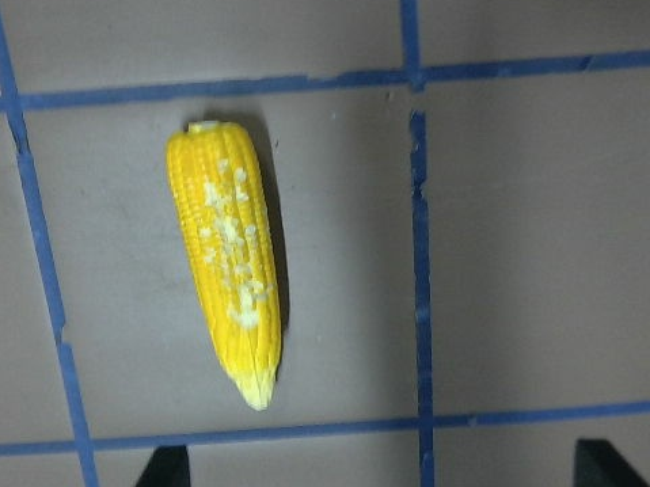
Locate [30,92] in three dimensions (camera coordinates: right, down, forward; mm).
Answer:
(-172, -88, 366)

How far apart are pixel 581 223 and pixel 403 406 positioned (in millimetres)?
171

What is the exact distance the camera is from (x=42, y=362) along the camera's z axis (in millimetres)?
422

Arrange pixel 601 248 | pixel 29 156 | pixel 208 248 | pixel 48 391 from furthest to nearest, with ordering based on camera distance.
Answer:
pixel 48 391 > pixel 601 248 > pixel 29 156 > pixel 208 248

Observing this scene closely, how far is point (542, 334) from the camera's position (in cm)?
42.2

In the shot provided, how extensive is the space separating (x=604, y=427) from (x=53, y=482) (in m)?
0.394

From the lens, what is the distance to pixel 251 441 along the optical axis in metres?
0.445

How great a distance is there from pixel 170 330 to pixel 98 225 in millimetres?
82

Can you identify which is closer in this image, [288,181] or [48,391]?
[288,181]

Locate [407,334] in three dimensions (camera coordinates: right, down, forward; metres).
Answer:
(0.055, 0.061, 0.421)

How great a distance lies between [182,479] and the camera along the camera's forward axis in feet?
0.460

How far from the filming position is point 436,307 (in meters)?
0.415

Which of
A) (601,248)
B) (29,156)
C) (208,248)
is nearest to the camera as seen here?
(208,248)

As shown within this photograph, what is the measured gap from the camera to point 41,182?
15.10 inches

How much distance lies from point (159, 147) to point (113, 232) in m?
0.063

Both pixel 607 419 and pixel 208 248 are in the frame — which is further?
pixel 607 419

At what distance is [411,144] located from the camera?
0.380m

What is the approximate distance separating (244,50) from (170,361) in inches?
8.22

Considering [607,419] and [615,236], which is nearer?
[615,236]

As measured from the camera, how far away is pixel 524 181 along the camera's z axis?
388 millimetres

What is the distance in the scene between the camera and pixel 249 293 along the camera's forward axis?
0.363m

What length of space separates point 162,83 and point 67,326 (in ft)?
0.565

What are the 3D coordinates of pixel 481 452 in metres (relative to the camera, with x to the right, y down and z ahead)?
(0.111, 0.149, 0.451)
